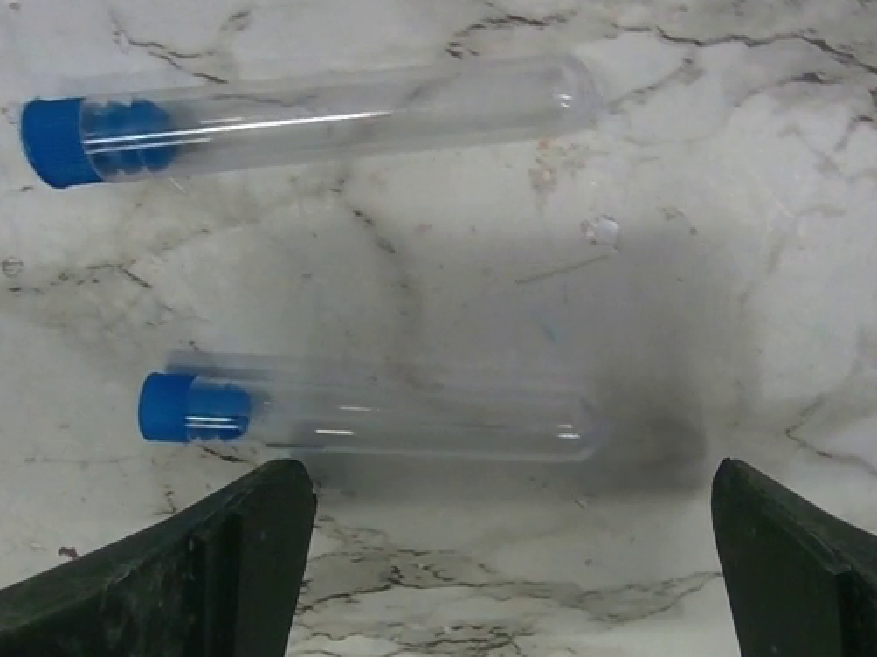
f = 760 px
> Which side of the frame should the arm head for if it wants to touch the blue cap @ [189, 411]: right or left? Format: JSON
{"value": "left"}
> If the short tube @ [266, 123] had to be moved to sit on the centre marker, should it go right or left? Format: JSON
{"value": "right"}
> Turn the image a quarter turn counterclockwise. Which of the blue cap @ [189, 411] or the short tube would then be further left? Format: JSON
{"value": "the short tube"}
